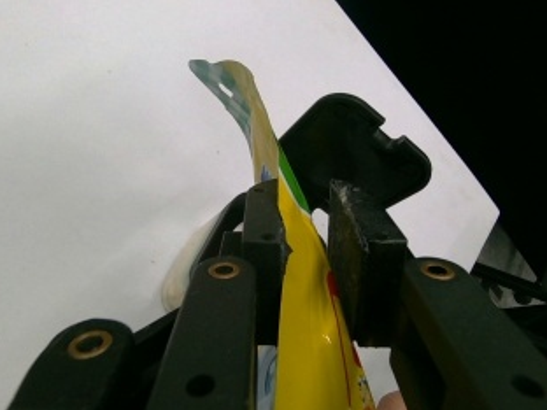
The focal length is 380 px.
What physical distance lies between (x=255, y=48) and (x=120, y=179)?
0.660 ft

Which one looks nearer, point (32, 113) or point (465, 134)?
point (32, 113)

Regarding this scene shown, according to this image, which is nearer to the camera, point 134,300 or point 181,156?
point 134,300

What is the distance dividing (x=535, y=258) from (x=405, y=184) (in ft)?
4.946

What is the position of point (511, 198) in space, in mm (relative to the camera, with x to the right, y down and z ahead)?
(745, -19, 1196)

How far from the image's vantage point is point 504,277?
138.2 centimetres

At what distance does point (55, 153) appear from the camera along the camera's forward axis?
26.0cm

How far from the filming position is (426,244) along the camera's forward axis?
41.6cm

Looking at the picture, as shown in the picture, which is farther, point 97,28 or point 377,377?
point 377,377

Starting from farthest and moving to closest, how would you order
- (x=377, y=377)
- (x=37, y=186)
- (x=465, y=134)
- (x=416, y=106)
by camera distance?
1. (x=465, y=134)
2. (x=416, y=106)
3. (x=377, y=377)
4. (x=37, y=186)

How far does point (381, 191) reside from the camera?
8.34 inches

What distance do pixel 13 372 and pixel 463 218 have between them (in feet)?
1.509

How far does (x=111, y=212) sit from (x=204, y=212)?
6.9cm

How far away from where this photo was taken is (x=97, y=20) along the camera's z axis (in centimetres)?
30.9

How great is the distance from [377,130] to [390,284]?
0.409ft

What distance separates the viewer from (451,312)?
0.206 ft

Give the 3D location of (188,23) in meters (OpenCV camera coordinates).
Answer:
(-0.079, -0.169, 0.353)

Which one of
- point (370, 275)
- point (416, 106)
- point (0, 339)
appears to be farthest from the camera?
point (416, 106)

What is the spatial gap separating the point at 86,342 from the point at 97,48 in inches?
11.94

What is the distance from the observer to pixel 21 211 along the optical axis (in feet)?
0.782

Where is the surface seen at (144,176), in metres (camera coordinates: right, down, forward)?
(-0.097, -0.022, 0.286)

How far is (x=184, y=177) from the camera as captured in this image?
302 millimetres

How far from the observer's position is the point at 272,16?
1.354ft
